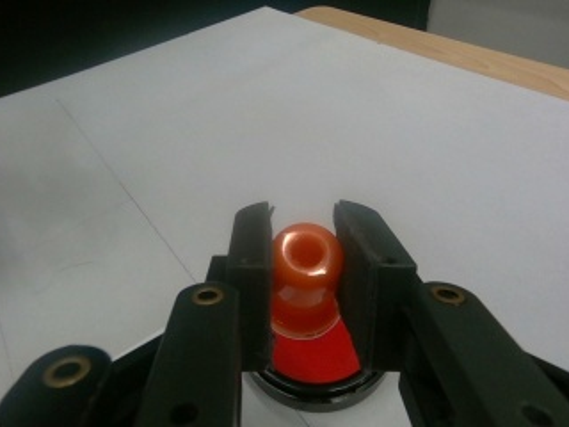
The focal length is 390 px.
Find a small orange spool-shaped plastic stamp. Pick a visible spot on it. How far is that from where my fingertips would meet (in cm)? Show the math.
Where the fingertips would meet: at (300, 235), depth ≈ 11.2 cm
Small orange spool-shaped plastic stamp: at (308, 253), depth ≈ 9.5 cm
Ahead = object depth − fingertip depth = 9.5 − 11.2 = -1.7 cm
Right of the fingertips ≈ 0.1 cm
Down from the fingertips ≈ 0.3 cm
Straight-line distance = √(ahead² + right² + down²) = √((-1.7)² + 0.1² + 0.3²) = 1.7 cm
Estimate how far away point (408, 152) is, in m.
0.264
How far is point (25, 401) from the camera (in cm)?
5.1
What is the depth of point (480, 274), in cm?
18.8
